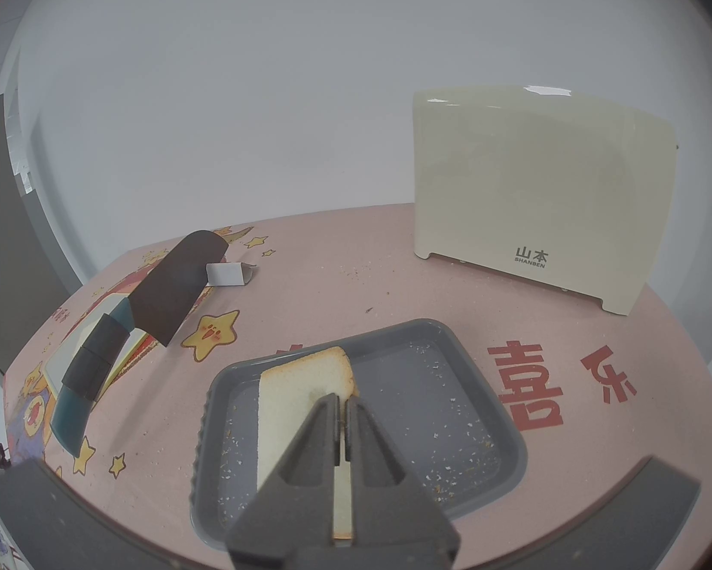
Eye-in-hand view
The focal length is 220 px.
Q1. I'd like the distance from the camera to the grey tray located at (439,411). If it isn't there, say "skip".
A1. Approx. 0.103 m.

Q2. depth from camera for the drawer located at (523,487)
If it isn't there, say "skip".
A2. skip

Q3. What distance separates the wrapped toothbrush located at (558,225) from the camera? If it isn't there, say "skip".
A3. skip

